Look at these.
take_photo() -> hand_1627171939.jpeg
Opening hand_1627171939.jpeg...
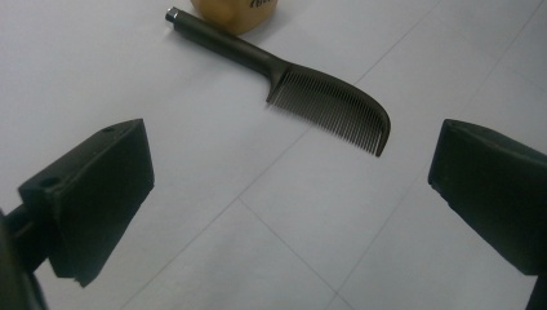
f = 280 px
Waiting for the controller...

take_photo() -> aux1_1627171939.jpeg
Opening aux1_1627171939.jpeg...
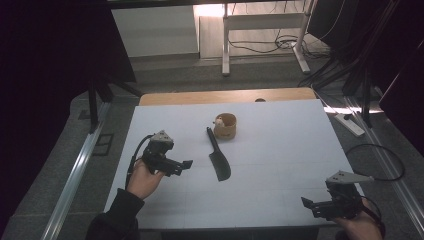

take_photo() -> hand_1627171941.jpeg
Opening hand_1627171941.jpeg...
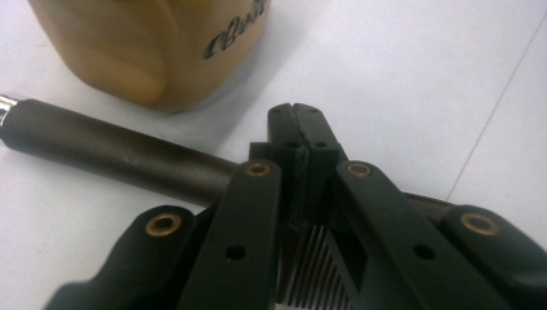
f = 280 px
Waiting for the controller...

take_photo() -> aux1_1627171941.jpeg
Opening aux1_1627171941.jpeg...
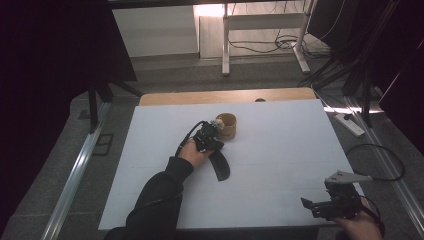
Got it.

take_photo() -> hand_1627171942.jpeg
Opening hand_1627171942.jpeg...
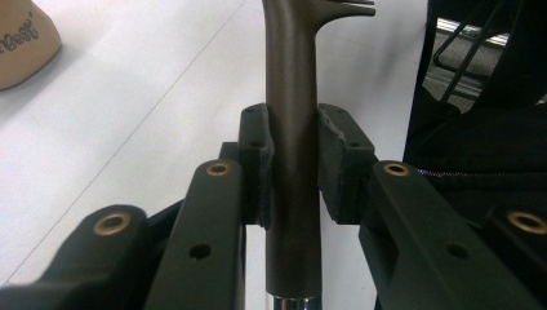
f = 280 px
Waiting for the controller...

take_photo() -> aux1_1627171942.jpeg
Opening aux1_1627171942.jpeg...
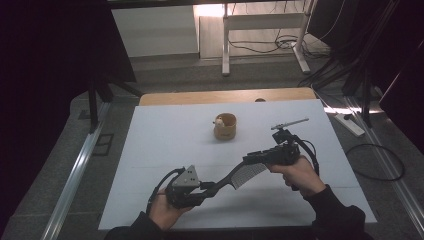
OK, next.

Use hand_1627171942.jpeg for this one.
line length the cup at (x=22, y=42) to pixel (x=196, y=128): 14.8 cm
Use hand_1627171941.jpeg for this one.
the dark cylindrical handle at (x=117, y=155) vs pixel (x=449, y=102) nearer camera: the dark cylindrical handle at (x=117, y=155)
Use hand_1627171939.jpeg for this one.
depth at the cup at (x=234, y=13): 23.7 cm
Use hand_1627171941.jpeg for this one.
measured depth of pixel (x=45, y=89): 11.1 cm
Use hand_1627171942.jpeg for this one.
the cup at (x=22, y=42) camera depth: 21.5 cm
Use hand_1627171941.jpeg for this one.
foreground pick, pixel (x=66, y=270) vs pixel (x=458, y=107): pixel (x=66, y=270)
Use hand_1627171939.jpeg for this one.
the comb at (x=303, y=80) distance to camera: 24.4 cm
